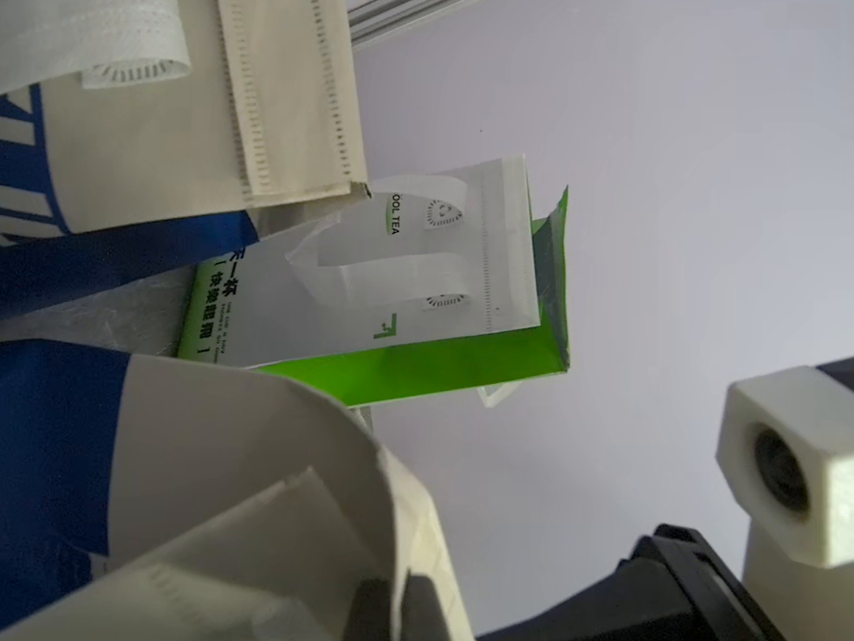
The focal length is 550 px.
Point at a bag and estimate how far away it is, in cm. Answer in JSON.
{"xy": [397, 299], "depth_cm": 31.3}
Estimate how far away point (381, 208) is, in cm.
34.7
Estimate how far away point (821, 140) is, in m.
0.581
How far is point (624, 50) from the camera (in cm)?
65.0
